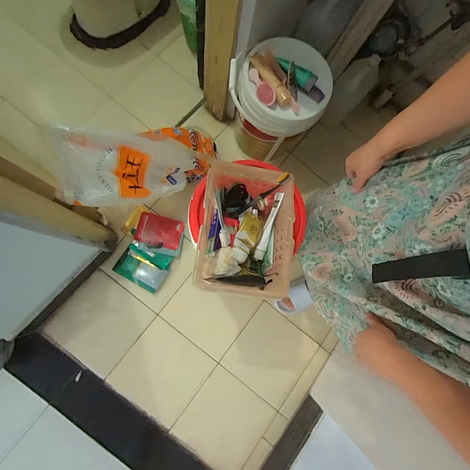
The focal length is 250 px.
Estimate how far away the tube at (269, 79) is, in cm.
79.2
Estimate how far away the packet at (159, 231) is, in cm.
99.8
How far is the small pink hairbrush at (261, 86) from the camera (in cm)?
79.2
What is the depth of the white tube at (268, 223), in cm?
57.3
